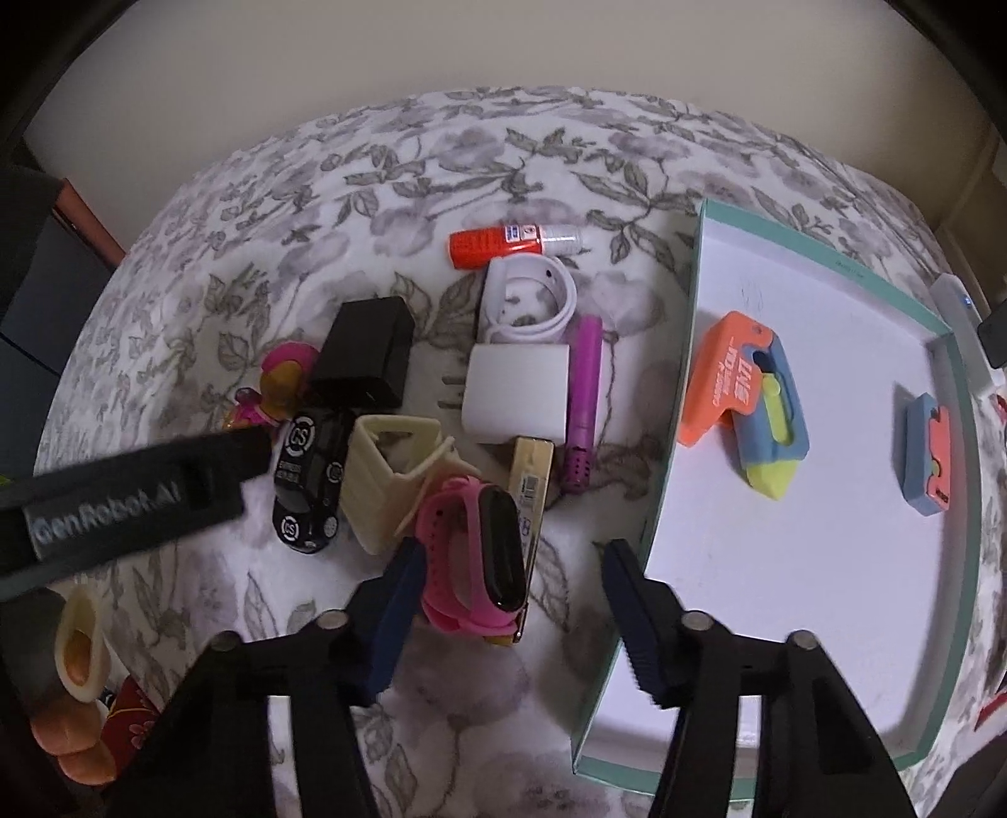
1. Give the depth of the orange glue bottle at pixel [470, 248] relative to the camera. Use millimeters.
The estimated depth of the orange glue bottle at pixel [470, 248] from the camera is 194 mm.
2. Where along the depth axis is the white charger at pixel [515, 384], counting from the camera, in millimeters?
The z-distance from the camera to the white charger at pixel [515, 384] is 153 mm.
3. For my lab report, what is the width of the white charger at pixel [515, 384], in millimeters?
The white charger at pixel [515, 384] is roughly 41 mm across.
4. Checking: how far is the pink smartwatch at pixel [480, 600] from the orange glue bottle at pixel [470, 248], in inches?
The pink smartwatch at pixel [480, 600] and the orange glue bottle at pixel [470, 248] are 6.9 in apart.
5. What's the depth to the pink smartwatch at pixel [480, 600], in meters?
The distance between the lens and the pink smartwatch at pixel [480, 600] is 0.110 m.
